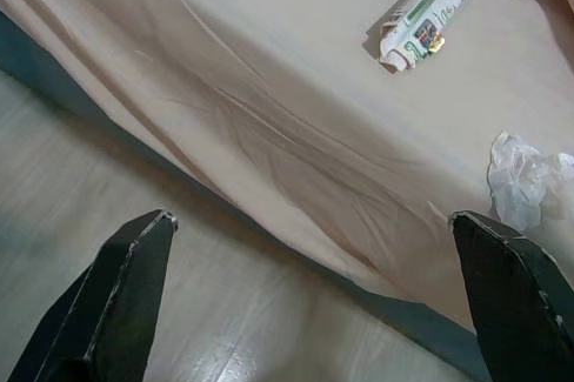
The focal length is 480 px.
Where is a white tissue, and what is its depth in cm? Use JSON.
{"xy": [525, 176], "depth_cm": 35.8}
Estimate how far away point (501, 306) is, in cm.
8.8
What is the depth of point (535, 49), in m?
0.429
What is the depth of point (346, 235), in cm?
46.9
